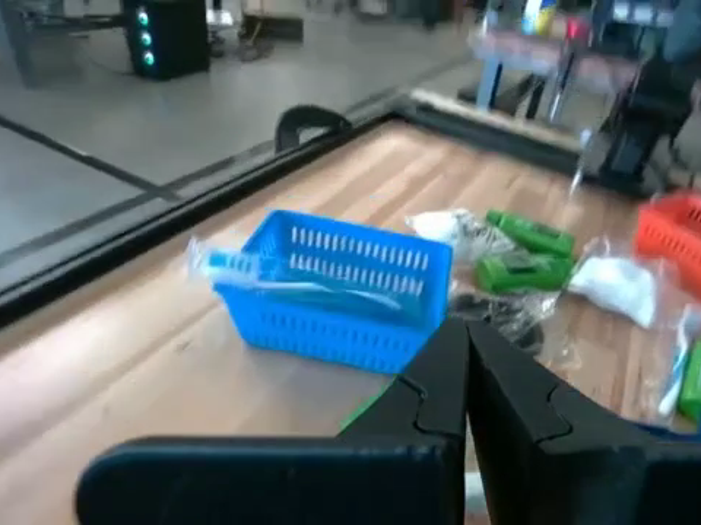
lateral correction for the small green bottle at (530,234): right
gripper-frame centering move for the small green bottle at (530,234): 11 centimeters to the right, then 8 centimeters down
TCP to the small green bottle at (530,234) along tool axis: 38 centimeters
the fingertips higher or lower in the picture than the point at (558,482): higher
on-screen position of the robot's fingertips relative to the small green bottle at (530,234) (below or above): below
